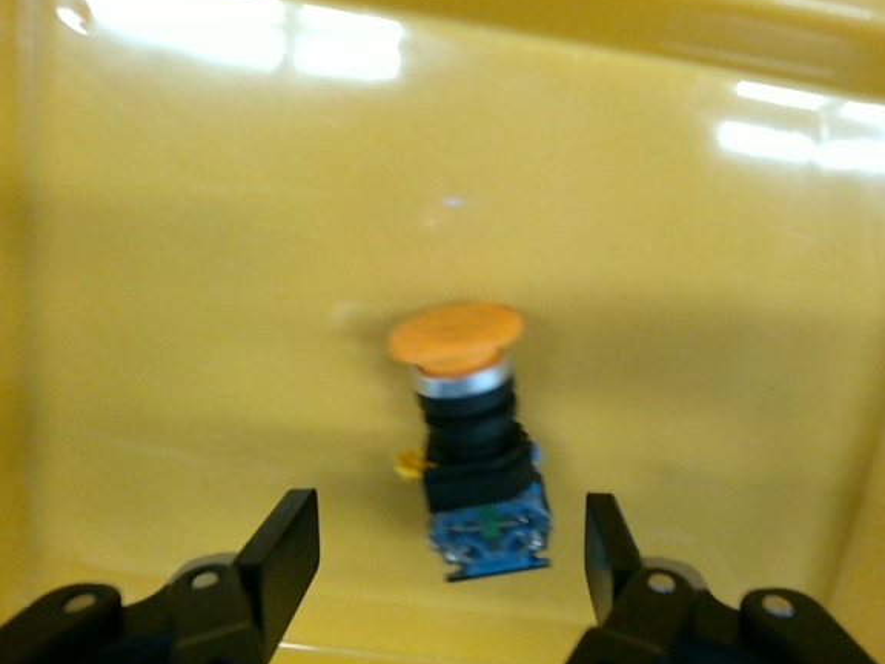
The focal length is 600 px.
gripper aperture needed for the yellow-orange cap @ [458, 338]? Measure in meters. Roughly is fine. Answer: 0.04 m.
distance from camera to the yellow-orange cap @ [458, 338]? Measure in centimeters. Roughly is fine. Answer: 17 cm.
